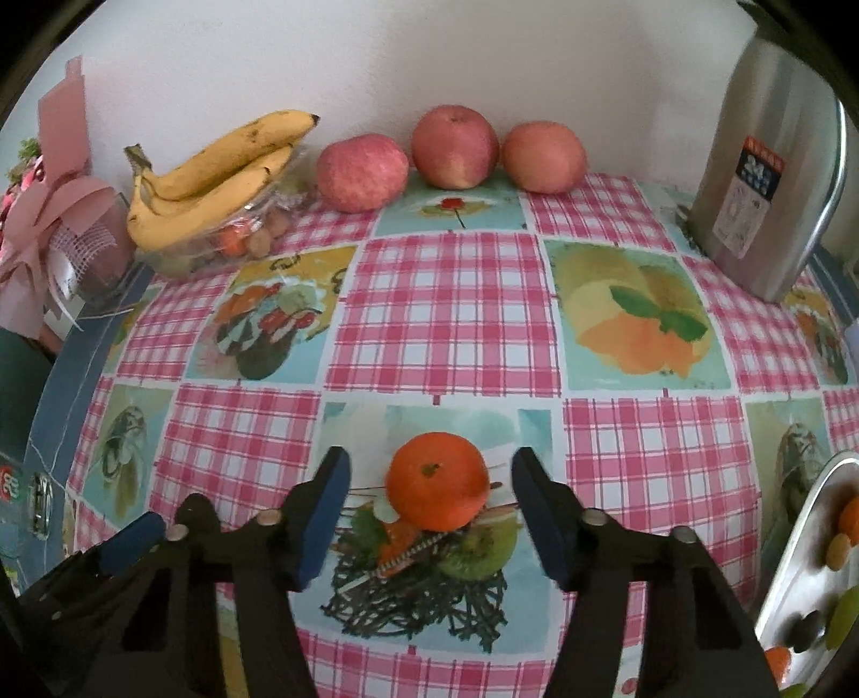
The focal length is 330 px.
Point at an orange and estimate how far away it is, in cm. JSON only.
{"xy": [438, 481], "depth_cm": 11.1}
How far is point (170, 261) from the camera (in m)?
0.24
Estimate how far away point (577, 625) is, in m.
0.04
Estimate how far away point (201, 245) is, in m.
0.23
